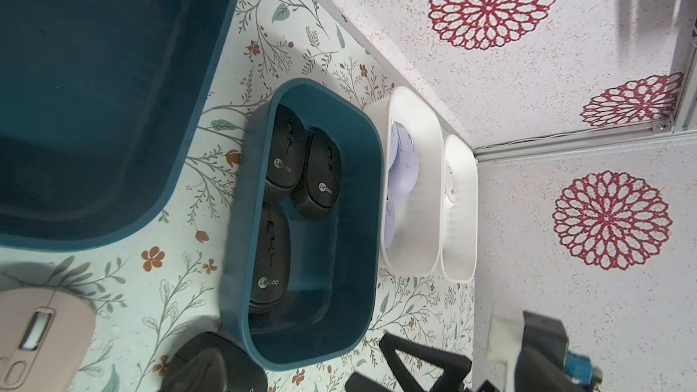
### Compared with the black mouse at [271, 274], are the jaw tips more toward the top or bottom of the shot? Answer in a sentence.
The jaw tips are nearer the bottom of the shot than the black mouse at [271, 274].

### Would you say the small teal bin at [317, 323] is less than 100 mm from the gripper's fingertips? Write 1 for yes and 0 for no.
0

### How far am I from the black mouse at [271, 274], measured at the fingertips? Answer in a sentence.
Distance is 211 mm.

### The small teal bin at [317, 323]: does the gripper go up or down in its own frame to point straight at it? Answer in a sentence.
Move the gripper down.

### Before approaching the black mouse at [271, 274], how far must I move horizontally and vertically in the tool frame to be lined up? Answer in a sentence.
Go 94 mm to the left and 104 mm down.

